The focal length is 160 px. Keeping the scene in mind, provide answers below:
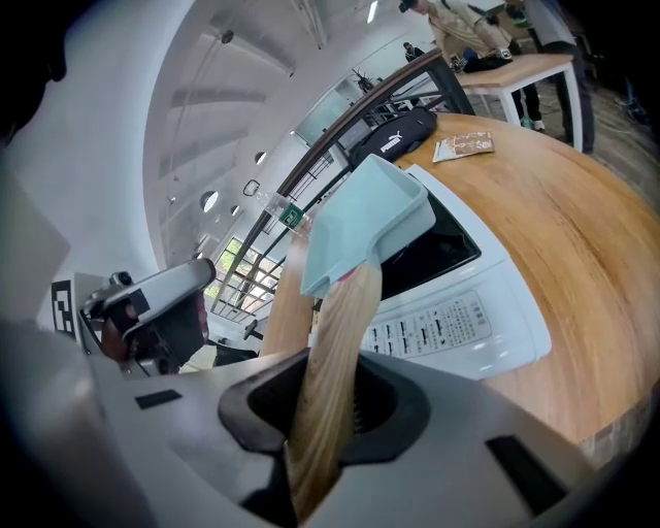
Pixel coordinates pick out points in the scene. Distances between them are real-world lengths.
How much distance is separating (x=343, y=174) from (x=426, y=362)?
38.95 inches

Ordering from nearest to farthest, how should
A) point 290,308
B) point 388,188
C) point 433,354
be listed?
1. point 433,354
2. point 388,188
3. point 290,308

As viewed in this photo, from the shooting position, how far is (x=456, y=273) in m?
0.12

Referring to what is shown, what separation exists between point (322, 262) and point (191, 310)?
6.36 inches

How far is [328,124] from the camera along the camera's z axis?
14.020 ft

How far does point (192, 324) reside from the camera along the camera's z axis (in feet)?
0.40

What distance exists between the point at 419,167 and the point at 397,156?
31.6cm

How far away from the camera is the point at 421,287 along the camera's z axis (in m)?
0.14

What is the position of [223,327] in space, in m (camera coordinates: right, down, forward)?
(-2.408, 1.340, 2.967)

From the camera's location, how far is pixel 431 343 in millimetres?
107

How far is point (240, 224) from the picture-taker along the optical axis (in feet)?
18.32

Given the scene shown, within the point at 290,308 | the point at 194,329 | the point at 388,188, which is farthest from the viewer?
the point at 290,308

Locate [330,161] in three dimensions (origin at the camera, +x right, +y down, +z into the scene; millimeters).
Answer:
(-19, -3687, 4816)

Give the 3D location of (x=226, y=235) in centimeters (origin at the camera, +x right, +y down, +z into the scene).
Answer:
(-411.6, -125.6, 542.1)

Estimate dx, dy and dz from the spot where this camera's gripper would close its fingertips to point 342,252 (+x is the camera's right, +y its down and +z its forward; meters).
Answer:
(0.023, -0.074, 0.104)

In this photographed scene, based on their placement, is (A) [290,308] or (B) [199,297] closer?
(B) [199,297]

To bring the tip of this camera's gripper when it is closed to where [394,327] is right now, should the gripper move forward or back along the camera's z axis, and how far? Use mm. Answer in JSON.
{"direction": "forward", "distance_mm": 33}

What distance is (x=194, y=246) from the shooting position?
13.888 feet

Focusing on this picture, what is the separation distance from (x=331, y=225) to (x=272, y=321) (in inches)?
17.86

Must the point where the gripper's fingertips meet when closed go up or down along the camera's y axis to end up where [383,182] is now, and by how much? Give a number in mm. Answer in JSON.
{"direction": "up", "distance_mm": 169}

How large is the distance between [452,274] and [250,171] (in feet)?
21.39

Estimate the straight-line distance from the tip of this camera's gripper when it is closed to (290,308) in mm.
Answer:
423

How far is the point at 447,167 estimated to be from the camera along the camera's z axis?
27.7cm

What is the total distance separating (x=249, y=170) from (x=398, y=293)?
6.45m

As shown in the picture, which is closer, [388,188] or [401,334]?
[401,334]

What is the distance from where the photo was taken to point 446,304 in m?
0.11

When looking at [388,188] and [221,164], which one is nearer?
[388,188]
